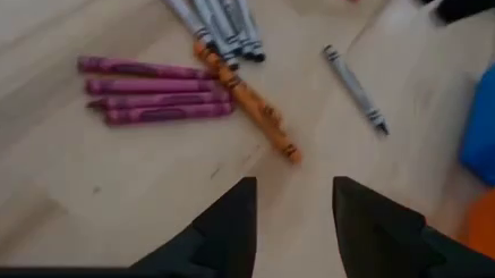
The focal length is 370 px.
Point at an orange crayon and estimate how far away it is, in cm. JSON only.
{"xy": [250, 102], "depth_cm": 25.5}
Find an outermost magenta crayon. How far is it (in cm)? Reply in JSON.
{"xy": [100, 86], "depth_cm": 22.1}
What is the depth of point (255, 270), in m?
0.217
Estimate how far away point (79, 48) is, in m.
0.234
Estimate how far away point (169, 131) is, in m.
0.234
